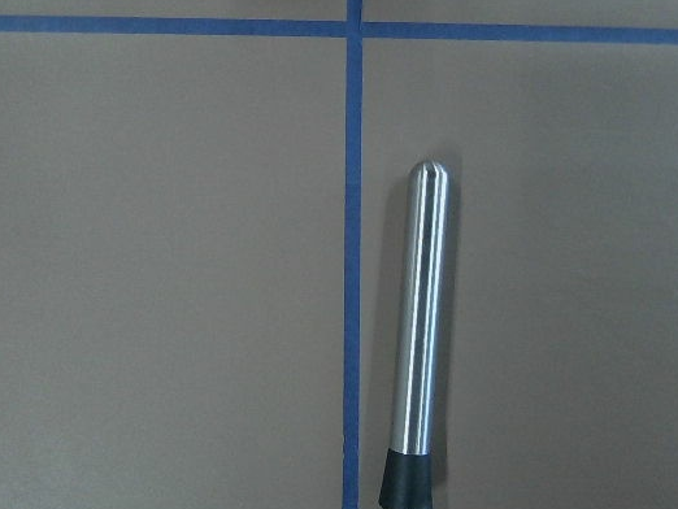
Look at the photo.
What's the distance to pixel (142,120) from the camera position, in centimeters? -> 37 centimeters
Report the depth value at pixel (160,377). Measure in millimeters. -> 367 millimeters
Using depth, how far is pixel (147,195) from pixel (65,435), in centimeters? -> 16 centimeters
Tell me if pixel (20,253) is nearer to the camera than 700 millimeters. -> Yes
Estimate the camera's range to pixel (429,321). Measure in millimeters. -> 360 millimeters
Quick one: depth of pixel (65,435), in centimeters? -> 36 centimeters
